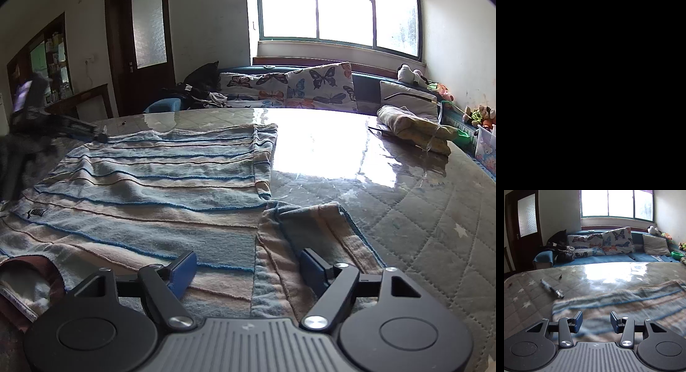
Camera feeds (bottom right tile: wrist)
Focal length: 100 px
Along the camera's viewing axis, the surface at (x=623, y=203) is 2129 mm out.
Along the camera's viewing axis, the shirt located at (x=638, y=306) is 221 mm out.
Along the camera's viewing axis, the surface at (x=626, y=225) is 2315 mm out.
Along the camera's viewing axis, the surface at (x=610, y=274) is 354 mm out.
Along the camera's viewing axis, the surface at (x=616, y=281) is 317 mm out.
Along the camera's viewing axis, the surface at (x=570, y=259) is 1344 mm out.
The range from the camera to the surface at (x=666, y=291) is 259 mm.
